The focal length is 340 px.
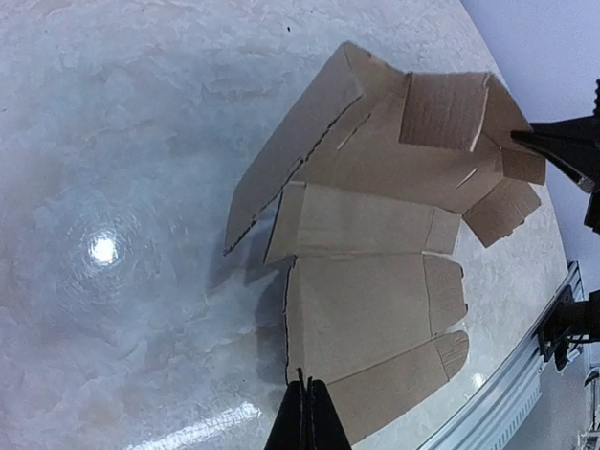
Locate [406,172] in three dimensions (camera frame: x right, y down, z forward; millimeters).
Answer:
(77, -38, 236)

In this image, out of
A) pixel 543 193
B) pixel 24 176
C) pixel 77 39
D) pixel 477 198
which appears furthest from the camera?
pixel 543 193

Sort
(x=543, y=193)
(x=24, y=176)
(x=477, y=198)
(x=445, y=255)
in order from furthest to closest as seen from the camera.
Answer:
(x=543, y=193)
(x=445, y=255)
(x=477, y=198)
(x=24, y=176)

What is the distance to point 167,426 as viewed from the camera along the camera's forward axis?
18.8 cm

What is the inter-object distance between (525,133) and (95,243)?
0.989 ft

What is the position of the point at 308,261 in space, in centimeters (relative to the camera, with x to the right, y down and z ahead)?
(0.6, 2.7, 24.8)

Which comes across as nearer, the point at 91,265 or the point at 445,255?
the point at 91,265

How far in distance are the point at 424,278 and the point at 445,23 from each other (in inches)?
19.52

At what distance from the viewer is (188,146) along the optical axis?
0.792 feet

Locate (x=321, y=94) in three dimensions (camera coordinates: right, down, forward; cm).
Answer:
(0.9, -5.8, 14.3)

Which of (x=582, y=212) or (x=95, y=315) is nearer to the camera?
(x=95, y=315)

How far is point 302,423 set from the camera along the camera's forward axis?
7.3cm

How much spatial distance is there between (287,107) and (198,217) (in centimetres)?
13.1

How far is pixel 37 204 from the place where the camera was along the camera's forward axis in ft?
0.591

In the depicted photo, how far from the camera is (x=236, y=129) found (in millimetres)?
264

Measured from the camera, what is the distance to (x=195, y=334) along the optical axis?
0.706ft

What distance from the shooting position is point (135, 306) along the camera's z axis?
20.0 cm

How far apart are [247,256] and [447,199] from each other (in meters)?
0.186

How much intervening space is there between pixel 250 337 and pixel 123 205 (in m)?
0.129

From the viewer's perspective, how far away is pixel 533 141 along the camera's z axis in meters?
0.189

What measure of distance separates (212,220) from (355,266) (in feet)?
0.383

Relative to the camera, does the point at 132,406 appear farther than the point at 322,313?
No

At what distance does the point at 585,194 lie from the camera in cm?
54.2
